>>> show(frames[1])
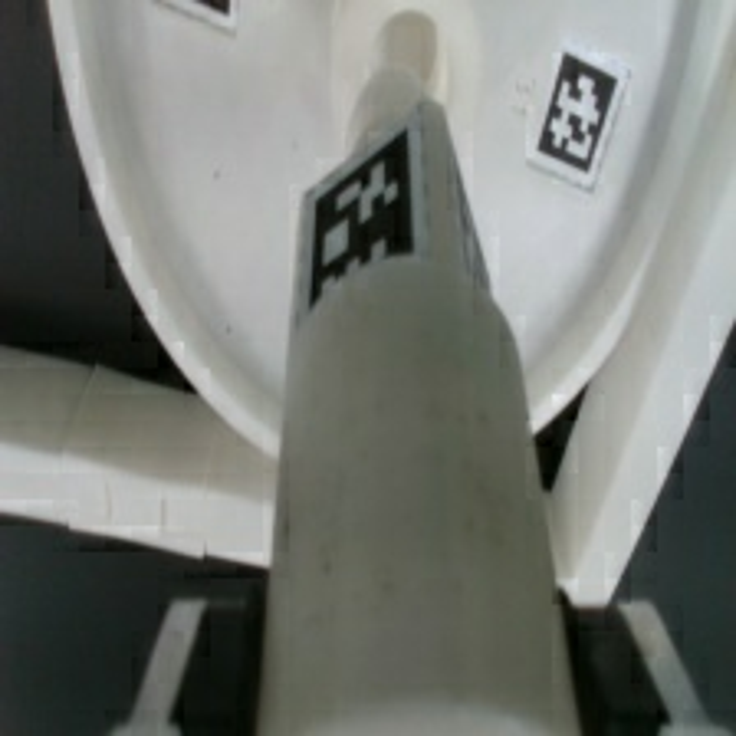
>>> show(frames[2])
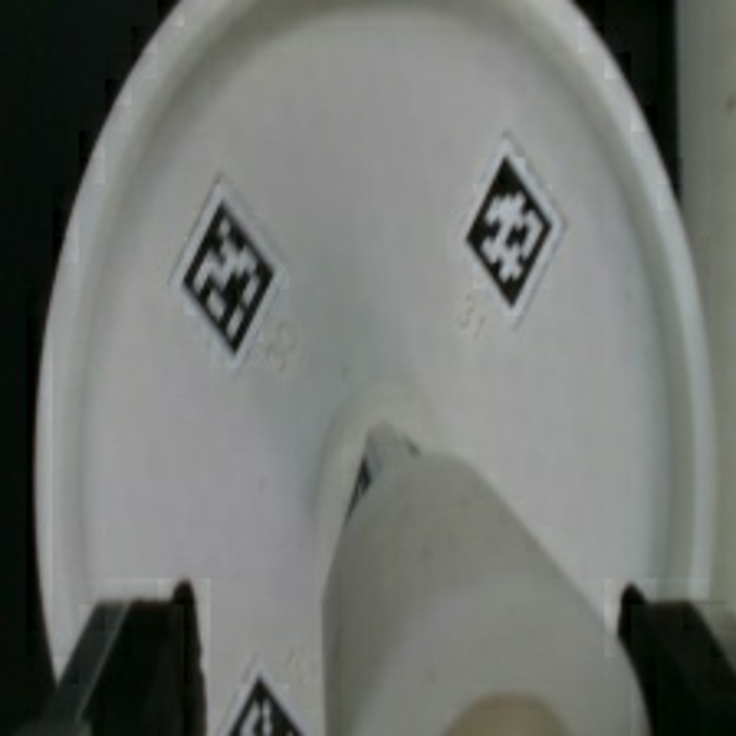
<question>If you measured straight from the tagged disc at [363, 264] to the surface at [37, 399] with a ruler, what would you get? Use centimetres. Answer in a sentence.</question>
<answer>The distance of the tagged disc at [363, 264] from the surface at [37, 399] is about 10.5 centimeters.</answer>
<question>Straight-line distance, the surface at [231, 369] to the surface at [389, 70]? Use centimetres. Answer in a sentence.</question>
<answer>The real-world distance between the surface at [231, 369] and the surface at [389, 70] is approximately 7.1 centimeters.</answer>
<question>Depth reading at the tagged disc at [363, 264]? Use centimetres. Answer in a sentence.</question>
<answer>Along the camera's viewing axis, the tagged disc at [363, 264] is 16.2 centimeters out.</answer>
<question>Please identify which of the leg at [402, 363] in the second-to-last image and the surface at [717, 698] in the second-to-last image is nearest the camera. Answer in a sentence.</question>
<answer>Out of the leg at [402, 363] in the second-to-last image and the surface at [717, 698] in the second-to-last image, closest to the camera is the leg at [402, 363] in the second-to-last image.</answer>
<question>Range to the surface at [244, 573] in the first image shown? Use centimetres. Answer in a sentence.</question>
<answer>From where the picture was taken, the surface at [244, 573] in the first image shown is about 23.6 centimeters away.</answer>
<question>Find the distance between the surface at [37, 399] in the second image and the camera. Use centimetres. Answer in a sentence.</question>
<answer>The camera sees the surface at [37, 399] in the second image at a depth of 16.3 centimeters.</answer>
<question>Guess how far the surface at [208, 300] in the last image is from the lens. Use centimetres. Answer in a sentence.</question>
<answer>The estimated depth of the surface at [208, 300] in the last image from the camera is 15.9 centimeters.</answer>
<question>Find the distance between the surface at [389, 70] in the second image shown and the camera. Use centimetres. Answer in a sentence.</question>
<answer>The surface at [389, 70] in the second image shown appears at a camera distance of 15.9 centimeters.</answer>
